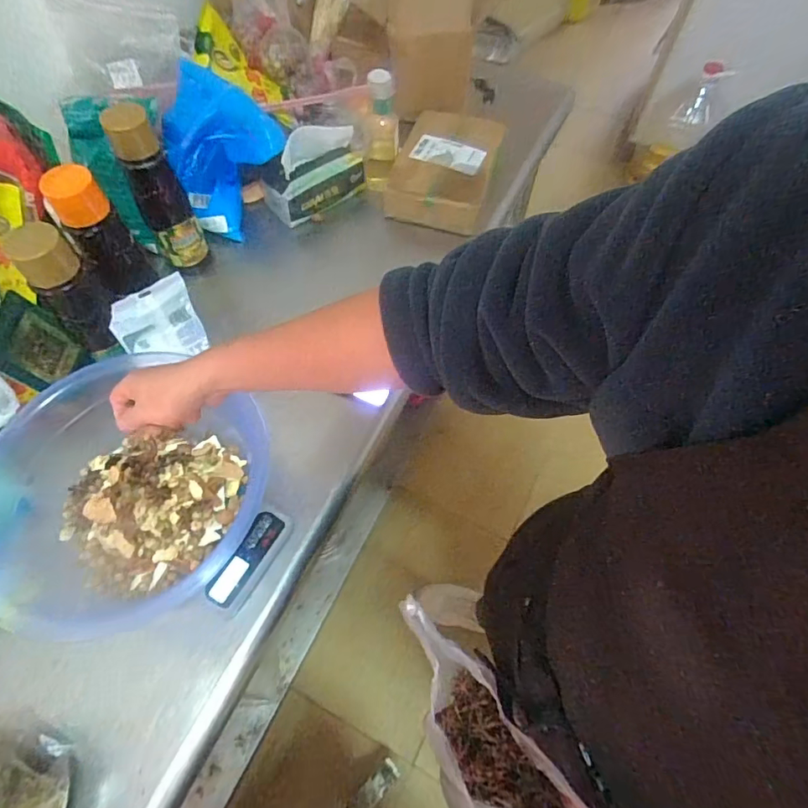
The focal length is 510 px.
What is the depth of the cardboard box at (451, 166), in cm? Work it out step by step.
Edges: (458, 113), (425, 226)
Actual size ~ 21.0 cm
Size in the image = sqrt((458 - 425)**2 + (226 - 113)**2) = 118 px
Depth = focal length * actual size / size in the image = 510 * 21.0 / 118 = 90.8 cm
